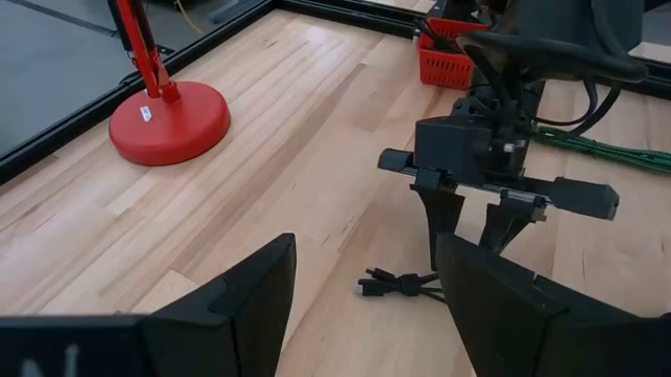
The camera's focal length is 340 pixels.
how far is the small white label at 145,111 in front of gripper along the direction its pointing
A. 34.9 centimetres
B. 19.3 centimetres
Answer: A. 34.9 centimetres
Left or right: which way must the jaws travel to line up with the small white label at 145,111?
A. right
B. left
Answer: B. left
